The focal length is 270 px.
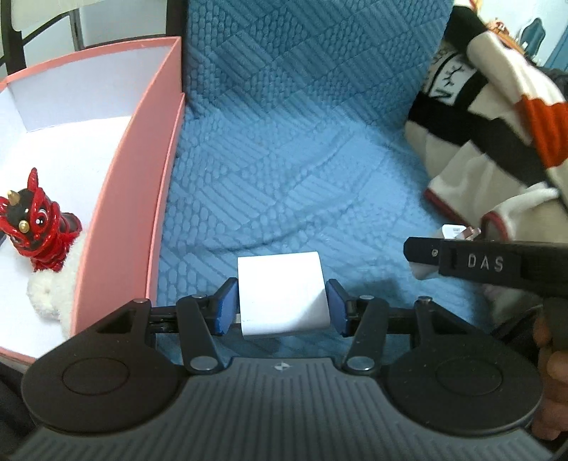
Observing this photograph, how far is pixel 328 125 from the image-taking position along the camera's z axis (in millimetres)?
392

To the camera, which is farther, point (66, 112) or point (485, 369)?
point (66, 112)

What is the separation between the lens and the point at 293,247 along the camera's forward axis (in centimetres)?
26.7

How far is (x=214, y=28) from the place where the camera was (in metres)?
0.265

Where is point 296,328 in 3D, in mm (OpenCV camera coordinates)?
(7, 52, 129)

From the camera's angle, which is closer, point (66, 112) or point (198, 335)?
point (198, 335)

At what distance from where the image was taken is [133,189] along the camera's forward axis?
0.162 metres

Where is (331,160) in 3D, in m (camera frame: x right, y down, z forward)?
(0.066, -0.087, 0.351)

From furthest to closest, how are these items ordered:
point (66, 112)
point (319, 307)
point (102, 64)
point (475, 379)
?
1. point (66, 112)
2. point (102, 64)
3. point (319, 307)
4. point (475, 379)

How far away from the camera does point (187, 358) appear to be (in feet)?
0.205

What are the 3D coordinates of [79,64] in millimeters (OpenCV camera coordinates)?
(-274, -218, 233)

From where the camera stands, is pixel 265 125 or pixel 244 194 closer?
pixel 244 194

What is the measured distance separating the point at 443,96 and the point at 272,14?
0.931 feet

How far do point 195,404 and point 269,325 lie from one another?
8.4cm

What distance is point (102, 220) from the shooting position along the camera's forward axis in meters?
0.113

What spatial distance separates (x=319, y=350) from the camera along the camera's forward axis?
0.689ft

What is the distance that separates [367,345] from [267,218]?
219mm

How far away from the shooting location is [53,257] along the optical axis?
6.74 inches

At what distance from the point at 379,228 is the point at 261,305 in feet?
0.693

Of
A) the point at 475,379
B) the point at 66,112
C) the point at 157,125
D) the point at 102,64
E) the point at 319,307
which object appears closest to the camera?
the point at 475,379

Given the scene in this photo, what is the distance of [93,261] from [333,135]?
14.18 inches

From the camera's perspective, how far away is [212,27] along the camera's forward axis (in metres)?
0.262

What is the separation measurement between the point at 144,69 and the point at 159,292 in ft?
0.917
